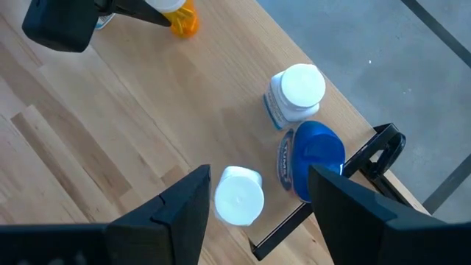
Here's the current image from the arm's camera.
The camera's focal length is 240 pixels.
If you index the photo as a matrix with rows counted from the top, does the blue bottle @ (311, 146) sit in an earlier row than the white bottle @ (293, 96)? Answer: no
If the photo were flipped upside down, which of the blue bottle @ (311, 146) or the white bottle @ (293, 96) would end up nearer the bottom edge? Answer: the white bottle
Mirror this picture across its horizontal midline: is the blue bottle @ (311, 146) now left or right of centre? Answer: right
